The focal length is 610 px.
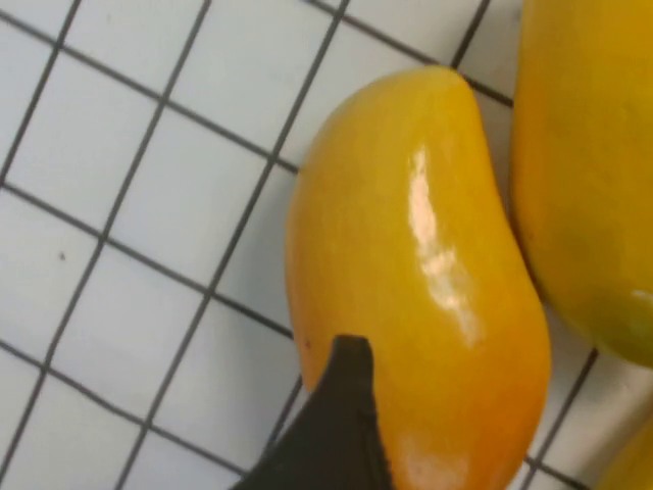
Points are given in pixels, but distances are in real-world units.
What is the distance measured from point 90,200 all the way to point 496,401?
14.0cm

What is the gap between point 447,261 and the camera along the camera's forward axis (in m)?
0.143

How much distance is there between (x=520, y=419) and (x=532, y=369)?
0.040ft

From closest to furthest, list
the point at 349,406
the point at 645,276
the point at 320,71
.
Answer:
the point at 349,406
the point at 645,276
the point at 320,71

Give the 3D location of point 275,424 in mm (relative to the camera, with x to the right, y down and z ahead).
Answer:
(-15, 56, 202)

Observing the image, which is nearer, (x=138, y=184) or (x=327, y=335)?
(x=327, y=335)

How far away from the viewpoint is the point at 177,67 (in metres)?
0.196

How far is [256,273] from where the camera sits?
0.653 feet

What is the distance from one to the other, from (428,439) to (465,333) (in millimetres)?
26

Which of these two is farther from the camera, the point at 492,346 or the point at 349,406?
the point at 492,346

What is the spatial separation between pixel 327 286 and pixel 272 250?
0.051 metres

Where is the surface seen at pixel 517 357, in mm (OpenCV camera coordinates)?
(46, 25, 146)

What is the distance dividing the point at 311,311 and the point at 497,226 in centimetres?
5.0

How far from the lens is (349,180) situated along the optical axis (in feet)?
0.488

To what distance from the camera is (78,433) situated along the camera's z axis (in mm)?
210

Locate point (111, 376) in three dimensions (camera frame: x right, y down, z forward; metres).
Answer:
(-0.070, 0.041, 0.207)

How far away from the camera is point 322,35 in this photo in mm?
191

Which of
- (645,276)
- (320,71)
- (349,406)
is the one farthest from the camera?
(320,71)

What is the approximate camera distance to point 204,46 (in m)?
0.195

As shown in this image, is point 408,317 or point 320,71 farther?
point 320,71

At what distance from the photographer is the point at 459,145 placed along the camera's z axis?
15.0cm

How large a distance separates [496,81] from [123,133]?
0.118 m

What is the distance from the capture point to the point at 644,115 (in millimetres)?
132
